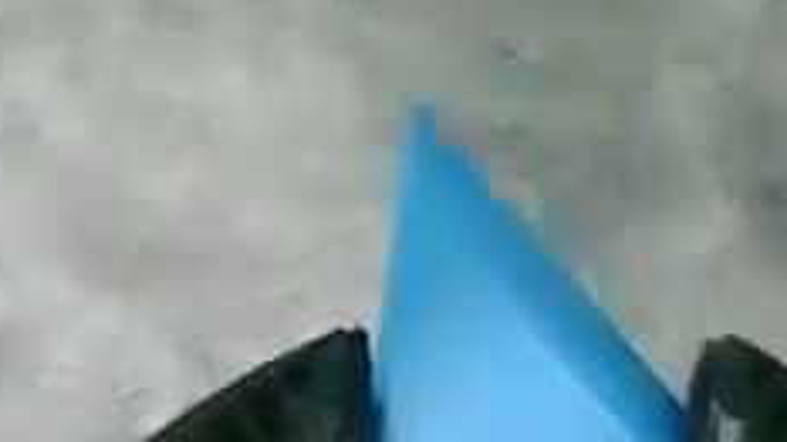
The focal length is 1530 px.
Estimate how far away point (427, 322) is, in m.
0.12
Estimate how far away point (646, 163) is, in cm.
12.9
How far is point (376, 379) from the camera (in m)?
0.12
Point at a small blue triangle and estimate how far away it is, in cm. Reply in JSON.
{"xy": [484, 332], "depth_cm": 11.5}
